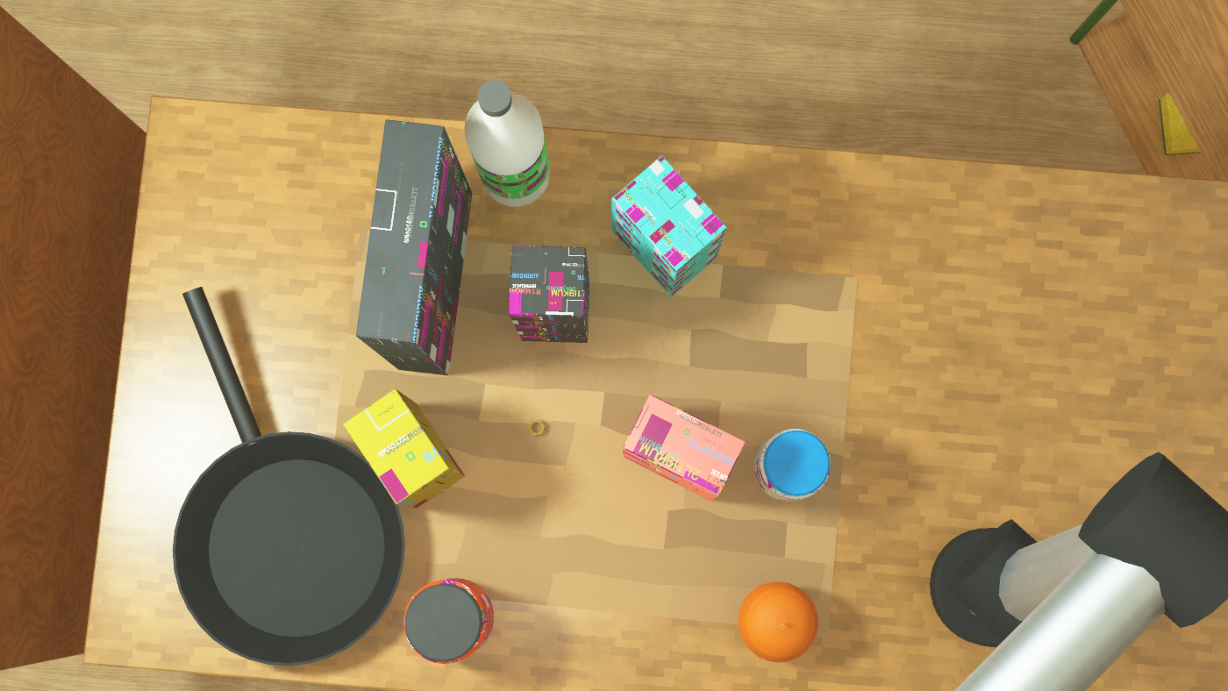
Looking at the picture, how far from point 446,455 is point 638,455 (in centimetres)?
21.3

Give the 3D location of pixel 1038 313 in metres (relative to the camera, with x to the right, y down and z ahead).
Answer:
(0.457, -0.034, 1.735)

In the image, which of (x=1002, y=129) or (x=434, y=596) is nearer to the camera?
(x=434, y=596)

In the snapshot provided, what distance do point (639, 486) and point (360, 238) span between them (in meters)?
0.405

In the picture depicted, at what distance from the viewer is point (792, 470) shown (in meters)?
1.612

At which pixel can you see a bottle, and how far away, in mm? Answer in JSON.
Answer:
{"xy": [508, 145], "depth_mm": 1539}

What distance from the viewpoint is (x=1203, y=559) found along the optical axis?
1.217 m

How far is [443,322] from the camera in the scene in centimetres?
162.9

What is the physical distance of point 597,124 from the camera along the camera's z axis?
2.519m

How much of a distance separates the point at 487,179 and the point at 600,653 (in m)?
0.509

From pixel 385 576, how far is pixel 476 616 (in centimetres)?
15.3

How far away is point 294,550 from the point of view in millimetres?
1702

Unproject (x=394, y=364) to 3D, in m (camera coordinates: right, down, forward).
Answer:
(-0.228, 0.020, 1.670)

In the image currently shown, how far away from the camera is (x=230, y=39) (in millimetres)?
2538

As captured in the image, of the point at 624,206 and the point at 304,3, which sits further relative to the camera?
the point at 304,3

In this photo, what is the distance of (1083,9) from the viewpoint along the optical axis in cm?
253.8

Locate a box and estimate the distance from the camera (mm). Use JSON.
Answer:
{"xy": [403, 450], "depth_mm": 1550}

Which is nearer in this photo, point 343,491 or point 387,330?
point 387,330

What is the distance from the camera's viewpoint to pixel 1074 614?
1.249 metres
